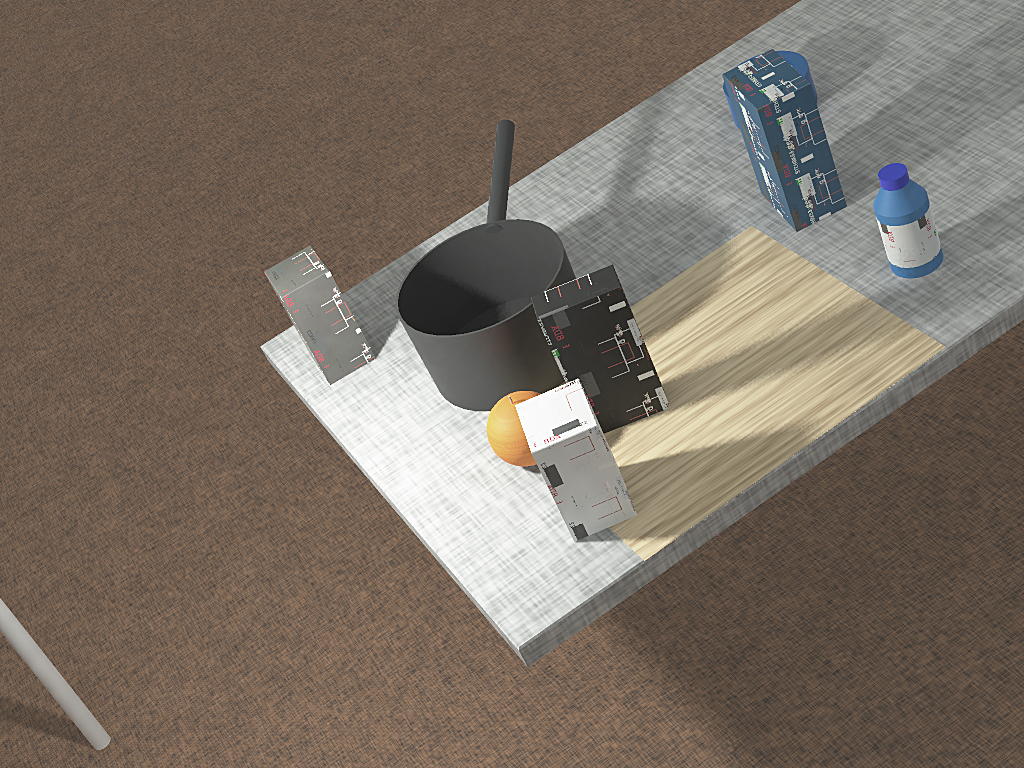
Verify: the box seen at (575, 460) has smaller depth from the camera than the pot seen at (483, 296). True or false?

True

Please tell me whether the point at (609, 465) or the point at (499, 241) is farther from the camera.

The point at (499, 241)

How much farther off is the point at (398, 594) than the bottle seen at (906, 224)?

0.9 meters

